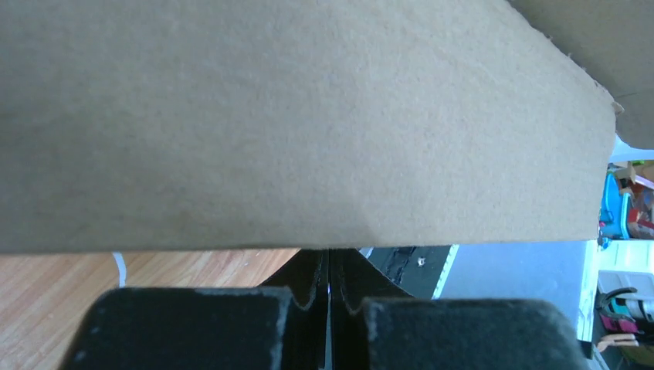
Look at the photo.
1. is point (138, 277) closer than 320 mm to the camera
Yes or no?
yes
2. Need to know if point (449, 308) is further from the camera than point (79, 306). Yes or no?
no
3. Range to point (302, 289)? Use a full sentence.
Seen from the camera, point (302, 289) lies at a depth of 78 mm.
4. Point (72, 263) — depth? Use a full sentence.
The estimated depth of point (72, 263) from the camera is 175 mm.
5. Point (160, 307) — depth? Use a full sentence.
Relative to the camera, point (160, 307) sits at a depth of 33 mm.
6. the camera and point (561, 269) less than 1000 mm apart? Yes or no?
yes
